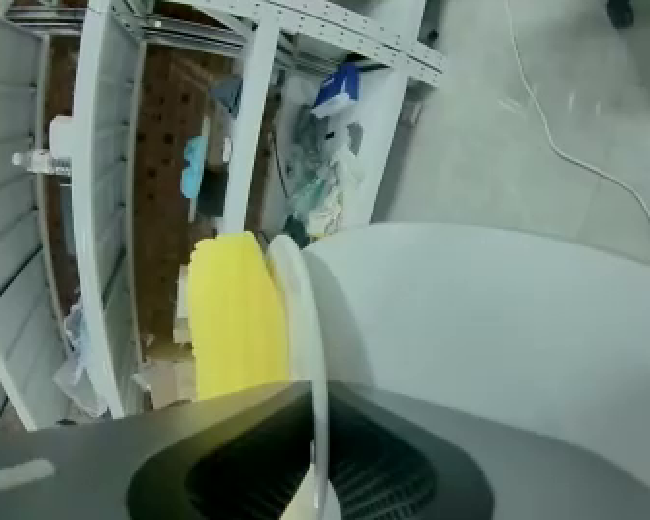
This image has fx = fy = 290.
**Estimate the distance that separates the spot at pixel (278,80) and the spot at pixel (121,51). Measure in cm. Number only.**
66.4

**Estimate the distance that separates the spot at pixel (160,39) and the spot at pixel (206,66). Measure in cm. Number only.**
22.6

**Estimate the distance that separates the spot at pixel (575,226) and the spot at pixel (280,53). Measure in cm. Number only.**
116.9

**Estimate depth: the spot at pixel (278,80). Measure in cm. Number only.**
115.0

